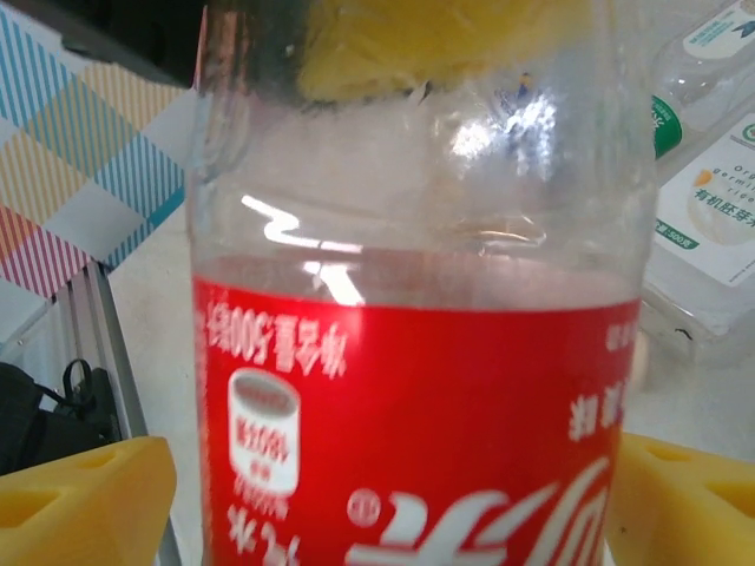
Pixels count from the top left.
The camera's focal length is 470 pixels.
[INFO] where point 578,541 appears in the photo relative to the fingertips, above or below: below
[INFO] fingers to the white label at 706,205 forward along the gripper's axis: 15 cm
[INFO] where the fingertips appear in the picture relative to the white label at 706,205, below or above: below
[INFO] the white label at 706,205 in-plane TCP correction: 16 cm to the right, 1 cm up
